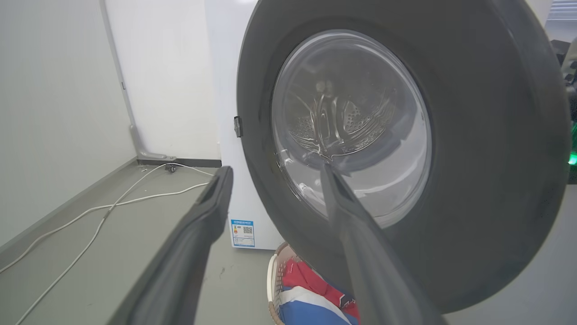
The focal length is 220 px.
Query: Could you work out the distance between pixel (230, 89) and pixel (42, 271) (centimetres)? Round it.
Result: 87 cm
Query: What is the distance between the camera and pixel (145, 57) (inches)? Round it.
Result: 41 in
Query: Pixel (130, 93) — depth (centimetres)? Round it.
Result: 114 cm
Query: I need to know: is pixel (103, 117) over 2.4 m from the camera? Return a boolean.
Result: false
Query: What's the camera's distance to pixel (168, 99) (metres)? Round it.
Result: 1.14 m
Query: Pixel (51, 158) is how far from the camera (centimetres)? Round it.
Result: 79 cm
